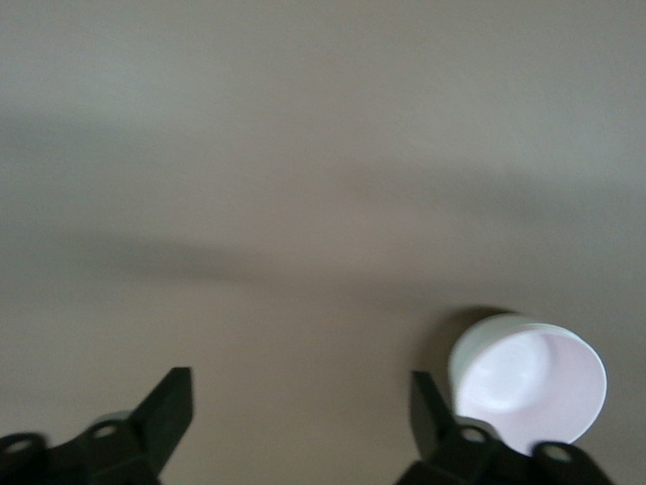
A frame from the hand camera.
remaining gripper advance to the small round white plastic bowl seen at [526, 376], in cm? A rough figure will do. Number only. 15
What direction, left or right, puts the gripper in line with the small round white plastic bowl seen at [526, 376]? right
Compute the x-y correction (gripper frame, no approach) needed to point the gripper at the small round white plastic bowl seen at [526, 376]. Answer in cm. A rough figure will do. 18 right, then 6 down
